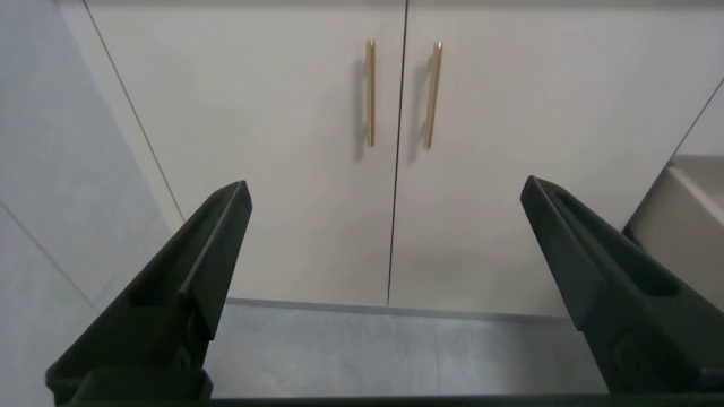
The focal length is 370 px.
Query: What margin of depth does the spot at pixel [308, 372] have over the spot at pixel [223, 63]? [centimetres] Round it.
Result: 36
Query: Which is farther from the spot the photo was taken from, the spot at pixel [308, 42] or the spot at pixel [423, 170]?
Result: spot at pixel [423, 170]
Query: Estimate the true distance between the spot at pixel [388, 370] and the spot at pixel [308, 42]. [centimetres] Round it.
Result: 69
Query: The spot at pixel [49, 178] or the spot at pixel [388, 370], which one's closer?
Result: spot at pixel [49, 178]
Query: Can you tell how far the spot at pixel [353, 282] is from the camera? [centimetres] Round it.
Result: 76
